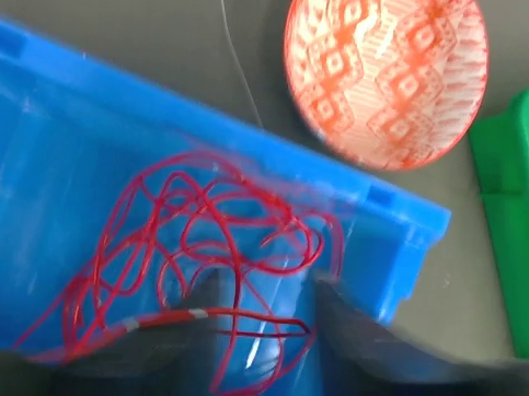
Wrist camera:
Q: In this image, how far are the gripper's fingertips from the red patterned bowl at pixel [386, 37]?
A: Roughly 18.6 centimetres.
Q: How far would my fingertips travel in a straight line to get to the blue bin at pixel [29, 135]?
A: Roughly 16.2 centimetres.
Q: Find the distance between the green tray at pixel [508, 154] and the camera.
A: Roughly 26.0 centimetres.
